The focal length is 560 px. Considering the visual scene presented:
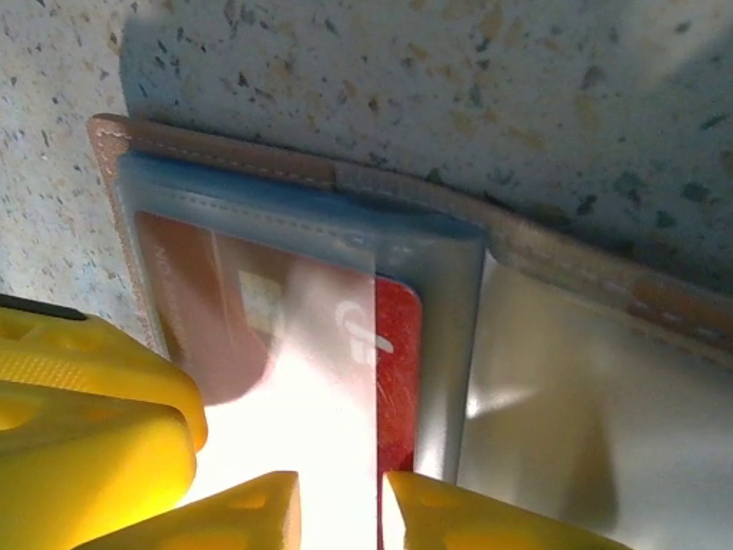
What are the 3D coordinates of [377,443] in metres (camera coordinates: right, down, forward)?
(0.002, 0.026, 0.087)

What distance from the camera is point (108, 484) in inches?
3.26

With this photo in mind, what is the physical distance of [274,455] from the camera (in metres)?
0.108

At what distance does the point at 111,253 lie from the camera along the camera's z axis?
0.140m

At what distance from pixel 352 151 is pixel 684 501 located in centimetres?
6.0

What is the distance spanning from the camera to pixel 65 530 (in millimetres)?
78

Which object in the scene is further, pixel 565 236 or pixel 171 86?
pixel 171 86

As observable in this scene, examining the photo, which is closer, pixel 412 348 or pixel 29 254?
pixel 412 348

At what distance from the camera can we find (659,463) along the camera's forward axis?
0.066 meters

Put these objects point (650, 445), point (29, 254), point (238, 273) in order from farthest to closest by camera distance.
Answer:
1. point (29, 254)
2. point (238, 273)
3. point (650, 445)

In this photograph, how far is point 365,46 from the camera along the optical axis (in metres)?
0.071

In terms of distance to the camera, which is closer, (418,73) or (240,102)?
(418,73)

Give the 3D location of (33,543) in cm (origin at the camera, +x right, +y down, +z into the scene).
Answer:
(-4.6, 3.7, 7.4)

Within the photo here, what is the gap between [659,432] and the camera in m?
0.065

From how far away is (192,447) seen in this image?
9.7 centimetres

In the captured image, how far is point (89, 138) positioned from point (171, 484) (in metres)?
0.077

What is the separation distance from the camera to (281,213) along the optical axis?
77mm

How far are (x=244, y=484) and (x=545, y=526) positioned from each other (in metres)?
0.042

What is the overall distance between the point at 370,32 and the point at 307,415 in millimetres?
60

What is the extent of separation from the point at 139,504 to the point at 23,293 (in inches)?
5.81

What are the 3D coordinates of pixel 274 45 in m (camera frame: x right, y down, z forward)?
(-0.013, -0.033, 0.080)

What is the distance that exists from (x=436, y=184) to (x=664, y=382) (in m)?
0.035

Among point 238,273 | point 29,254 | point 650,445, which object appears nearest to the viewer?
point 650,445
